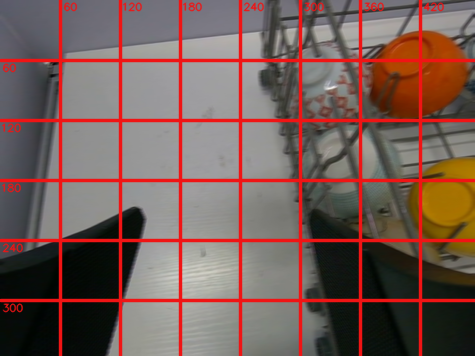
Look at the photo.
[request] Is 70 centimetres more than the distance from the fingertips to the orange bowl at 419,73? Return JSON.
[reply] {"estimate": true}
